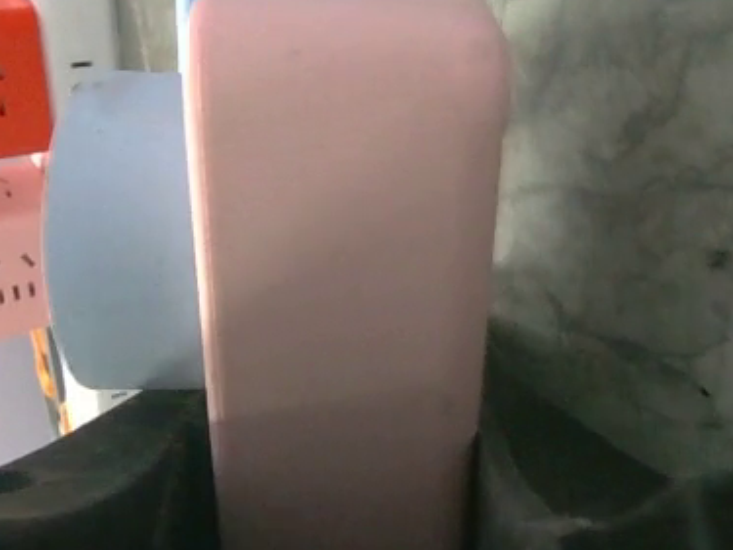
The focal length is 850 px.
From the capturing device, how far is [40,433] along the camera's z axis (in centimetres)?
81.4

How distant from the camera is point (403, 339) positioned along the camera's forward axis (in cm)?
8.3

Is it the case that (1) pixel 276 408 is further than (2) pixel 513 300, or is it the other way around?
(2) pixel 513 300

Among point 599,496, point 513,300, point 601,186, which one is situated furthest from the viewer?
point 513,300

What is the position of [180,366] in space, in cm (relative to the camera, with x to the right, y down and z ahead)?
(-2.4, 1.2, 11.0)

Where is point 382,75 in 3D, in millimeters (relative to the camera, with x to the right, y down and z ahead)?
(1, -17, 70)

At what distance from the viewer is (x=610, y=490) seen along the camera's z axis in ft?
0.24

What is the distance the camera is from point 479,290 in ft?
0.27

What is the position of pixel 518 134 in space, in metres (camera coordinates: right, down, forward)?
(0.023, -0.021, 0.126)

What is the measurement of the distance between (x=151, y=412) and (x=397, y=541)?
31 millimetres

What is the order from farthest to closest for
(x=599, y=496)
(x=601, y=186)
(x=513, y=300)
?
1. (x=513, y=300)
2. (x=601, y=186)
3. (x=599, y=496)

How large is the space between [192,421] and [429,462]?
0.03 metres

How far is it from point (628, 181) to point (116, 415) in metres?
0.07

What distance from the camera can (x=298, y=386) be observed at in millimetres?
85

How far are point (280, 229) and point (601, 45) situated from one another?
0.06 m

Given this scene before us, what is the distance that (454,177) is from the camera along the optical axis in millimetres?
74

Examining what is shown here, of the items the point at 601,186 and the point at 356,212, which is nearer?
the point at 356,212

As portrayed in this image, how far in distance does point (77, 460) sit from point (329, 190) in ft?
0.12

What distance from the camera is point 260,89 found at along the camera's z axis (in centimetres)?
7.1

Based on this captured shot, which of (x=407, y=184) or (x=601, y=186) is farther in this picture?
(x=601, y=186)

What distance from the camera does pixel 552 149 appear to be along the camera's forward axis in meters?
0.12

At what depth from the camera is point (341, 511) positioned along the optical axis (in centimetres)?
9.2

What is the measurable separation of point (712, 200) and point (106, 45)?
0.955 ft
